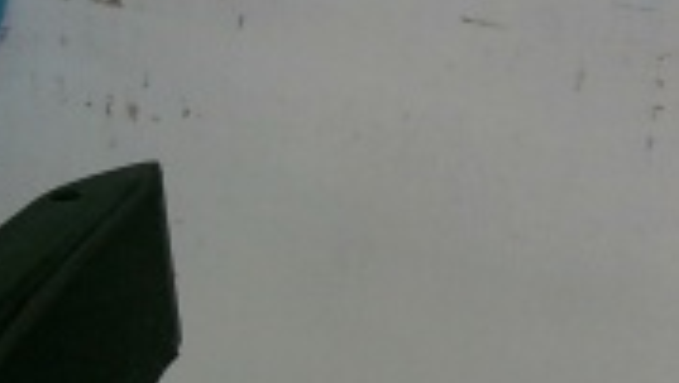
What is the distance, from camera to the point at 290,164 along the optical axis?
1.032 ft

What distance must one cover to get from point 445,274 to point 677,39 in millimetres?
116

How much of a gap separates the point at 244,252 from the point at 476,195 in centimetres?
9.3

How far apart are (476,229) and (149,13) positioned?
0.148 meters

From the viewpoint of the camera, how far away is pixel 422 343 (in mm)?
309

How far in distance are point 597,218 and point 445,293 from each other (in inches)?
2.45

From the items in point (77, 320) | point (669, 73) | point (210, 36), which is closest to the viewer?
point (77, 320)

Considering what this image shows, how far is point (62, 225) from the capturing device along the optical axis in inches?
3.38

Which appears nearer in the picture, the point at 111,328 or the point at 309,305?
the point at 111,328

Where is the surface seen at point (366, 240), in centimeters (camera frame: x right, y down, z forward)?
(1.1, 1.8, 30.9)

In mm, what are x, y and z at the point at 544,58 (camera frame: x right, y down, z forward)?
(71, -46, 275)

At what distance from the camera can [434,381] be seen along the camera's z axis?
0.310m

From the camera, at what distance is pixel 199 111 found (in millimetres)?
323

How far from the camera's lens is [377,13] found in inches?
11.54

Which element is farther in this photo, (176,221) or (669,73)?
(176,221)

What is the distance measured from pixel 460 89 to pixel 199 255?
122 mm

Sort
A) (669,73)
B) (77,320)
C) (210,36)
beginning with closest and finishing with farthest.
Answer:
(77,320)
(669,73)
(210,36)

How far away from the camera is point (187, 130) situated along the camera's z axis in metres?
0.326

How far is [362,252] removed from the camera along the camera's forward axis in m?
0.311

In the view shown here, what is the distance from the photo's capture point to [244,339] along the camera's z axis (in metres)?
0.334

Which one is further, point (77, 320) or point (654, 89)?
point (654, 89)

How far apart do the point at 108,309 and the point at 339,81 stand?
0.223 meters

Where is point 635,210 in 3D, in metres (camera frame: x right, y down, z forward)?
(0.102, 0.007, 0.273)
